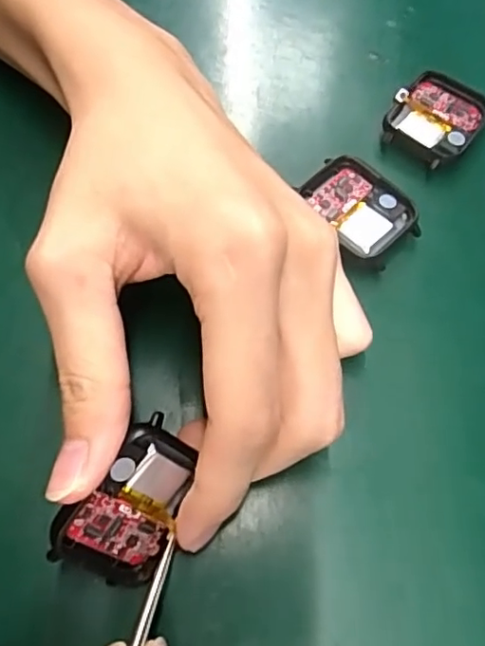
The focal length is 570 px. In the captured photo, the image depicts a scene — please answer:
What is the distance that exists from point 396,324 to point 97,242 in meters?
0.114

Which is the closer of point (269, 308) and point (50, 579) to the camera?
point (269, 308)

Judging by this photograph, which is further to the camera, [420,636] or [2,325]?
[2,325]

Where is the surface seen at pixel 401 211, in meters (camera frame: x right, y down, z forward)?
(0.063, -0.045, 0.227)

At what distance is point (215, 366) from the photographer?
149 millimetres

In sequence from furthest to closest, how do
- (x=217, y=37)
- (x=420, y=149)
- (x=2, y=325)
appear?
(x=217, y=37) > (x=420, y=149) > (x=2, y=325)

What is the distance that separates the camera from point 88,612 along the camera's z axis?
0.607 feet

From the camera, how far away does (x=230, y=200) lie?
0.483 feet

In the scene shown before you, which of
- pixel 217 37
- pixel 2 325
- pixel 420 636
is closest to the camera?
pixel 420 636

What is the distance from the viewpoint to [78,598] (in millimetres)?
186

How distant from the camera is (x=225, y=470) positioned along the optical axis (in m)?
0.157

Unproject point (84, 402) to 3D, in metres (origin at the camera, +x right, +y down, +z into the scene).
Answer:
(-0.043, 0.022, 0.161)

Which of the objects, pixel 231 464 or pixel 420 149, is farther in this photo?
pixel 420 149

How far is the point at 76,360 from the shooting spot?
0.530 ft

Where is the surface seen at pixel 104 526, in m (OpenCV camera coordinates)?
(-0.040, 0.059, 0.171)

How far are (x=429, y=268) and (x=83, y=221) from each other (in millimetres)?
133

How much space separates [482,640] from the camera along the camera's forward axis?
0.180 meters

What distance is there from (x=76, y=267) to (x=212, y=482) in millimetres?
70

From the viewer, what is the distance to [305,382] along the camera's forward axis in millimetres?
161

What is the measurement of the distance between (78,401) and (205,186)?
6.9 centimetres

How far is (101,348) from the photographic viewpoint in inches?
6.40

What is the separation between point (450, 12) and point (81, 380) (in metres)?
0.258

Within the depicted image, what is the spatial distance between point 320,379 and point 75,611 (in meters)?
0.106
